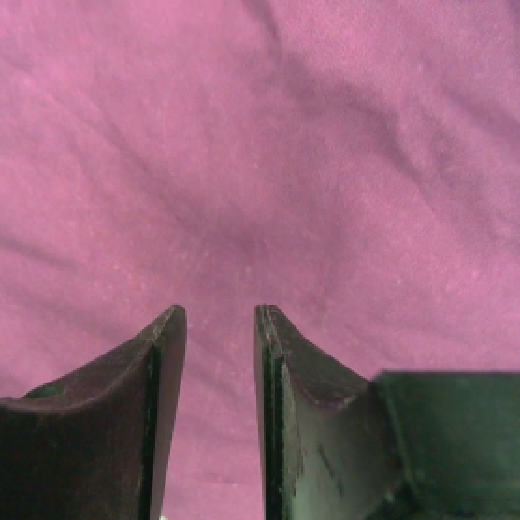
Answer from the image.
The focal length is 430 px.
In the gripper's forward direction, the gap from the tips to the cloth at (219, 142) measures 3 in.
